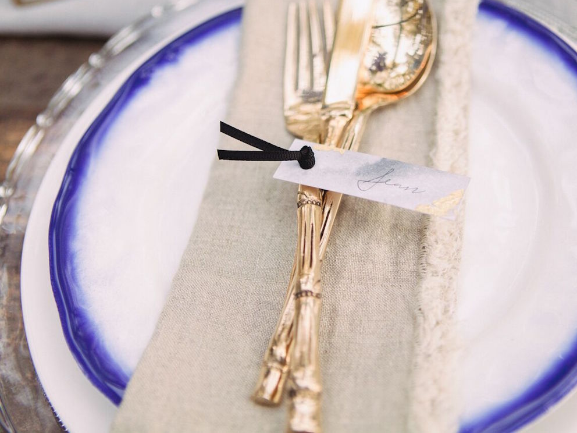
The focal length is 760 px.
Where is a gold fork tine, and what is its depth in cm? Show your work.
Pixel: (290, 59)
Edges: (289, 109), (292, 2)
Size in the image = √((292 − 289)² + (109 − 2)²) = 107 px
True size ≈ 4.8 cm
Distance = focal length × true size / size in the image = 760 × 4.8 / 107 = 34.1 cm
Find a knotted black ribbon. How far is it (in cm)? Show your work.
Pixel: (264, 151)
Edges: (221, 132), (314, 160)
Size in the image = √((314 − 221)² + (160 − 132)²) = 97 px
True size ≈ 3.8 cm
Distance = focal length × true size / size in the image = 760 × 3.8 / 97 = 29.8 cm
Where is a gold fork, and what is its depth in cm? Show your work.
Pixel: (304, 127)
Edges: (277, 403), (313, 0)
Size in the image = √((313 − 277)² + (403 − 0)²) = 405 px
True size ≈ 17.8 cm
Distance = focal length × true size / size in the image = 760 × 17.8 / 405 = 33.4 cm
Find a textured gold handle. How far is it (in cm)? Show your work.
Pixel: (287, 318)
Edges: (262, 404), (362, 112)
Size in the image = √((362 − 262)² + (404 − 112)²) = 309 px
True size ≈ 10.7 cm
Distance = focal length × true size / size in the image = 760 × 10.7 / 309 = 26.3 cm
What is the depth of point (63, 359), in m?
0.279
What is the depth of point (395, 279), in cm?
28.0
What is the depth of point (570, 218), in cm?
28.7
